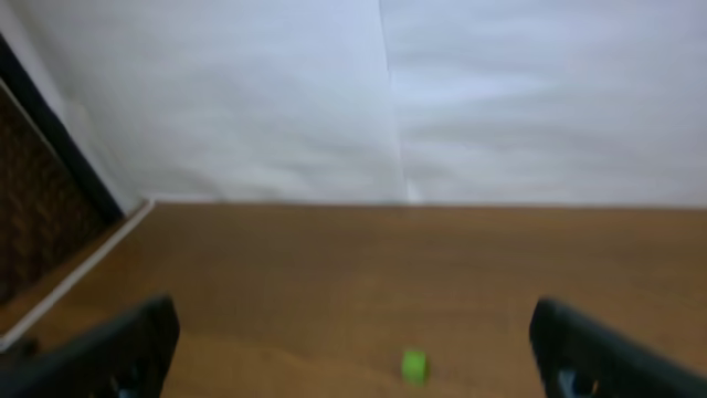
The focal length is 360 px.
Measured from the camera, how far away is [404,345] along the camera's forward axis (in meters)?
0.49

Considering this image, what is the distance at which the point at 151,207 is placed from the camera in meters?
1.00

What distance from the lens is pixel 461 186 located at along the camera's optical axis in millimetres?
714

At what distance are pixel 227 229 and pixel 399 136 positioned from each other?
1.445 feet

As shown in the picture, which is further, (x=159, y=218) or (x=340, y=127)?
(x=159, y=218)

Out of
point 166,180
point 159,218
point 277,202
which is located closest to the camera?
point 277,202

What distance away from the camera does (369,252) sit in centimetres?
65.6

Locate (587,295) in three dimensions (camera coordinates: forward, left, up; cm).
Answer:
(48.6, -31.8, -12.5)

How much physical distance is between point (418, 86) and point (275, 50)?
0.874 feet

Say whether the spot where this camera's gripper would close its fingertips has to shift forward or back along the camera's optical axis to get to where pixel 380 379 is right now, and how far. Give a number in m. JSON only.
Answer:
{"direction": "forward", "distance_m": 0.359}

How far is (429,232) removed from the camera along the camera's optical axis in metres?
0.66

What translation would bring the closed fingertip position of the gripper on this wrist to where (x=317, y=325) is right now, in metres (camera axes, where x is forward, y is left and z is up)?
(0.450, 0.052, -0.156)

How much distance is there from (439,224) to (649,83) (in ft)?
1.21

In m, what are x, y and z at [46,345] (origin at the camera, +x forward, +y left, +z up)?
(0.648, 0.550, -0.257)

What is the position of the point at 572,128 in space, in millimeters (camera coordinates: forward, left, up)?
(573, -353, 118)

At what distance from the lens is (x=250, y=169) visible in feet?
2.89

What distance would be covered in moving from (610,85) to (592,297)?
0.30 m

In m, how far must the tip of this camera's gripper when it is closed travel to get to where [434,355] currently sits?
0.42

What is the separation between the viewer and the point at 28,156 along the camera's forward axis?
0.88 meters

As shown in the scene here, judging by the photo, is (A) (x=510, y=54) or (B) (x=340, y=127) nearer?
(A) (x=510, y=54)

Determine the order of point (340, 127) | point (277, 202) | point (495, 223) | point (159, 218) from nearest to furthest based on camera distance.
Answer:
point (495, 223), point (340, 127), point (277, 202), point (159, 218)

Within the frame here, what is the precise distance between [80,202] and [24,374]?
1.18 m

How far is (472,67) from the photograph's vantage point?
1.846 ft

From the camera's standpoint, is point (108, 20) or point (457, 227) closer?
point (457, 227)

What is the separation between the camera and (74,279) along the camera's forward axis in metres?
0.80

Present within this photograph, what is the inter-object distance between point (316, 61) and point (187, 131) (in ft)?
1.33

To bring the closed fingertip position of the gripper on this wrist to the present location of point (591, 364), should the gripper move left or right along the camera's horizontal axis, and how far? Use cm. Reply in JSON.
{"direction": "right", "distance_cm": 5.0}
